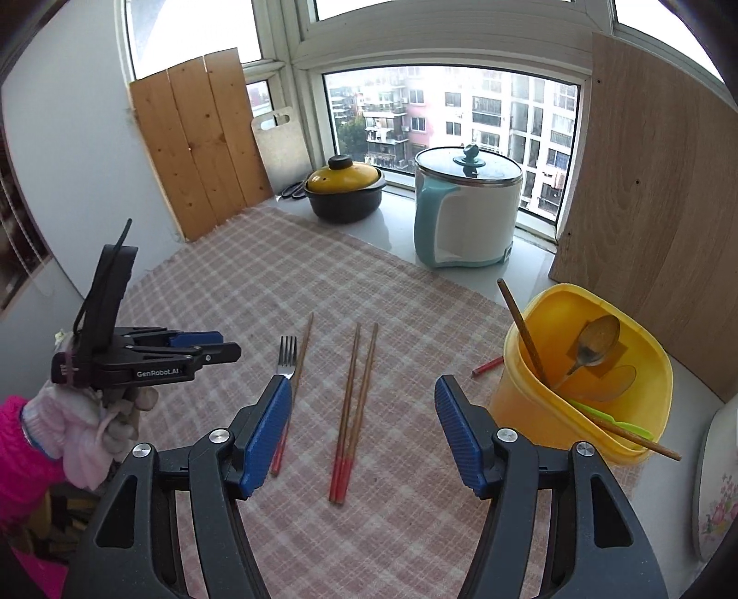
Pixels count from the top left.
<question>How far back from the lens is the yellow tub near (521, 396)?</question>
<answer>Approx. 15.4 cm.</answer>
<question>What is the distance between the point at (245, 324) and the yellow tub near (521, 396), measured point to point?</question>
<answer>Approx. 36.4 cm.</answer>
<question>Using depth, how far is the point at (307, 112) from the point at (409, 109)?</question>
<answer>Approx. 29.7 cm.</answer>
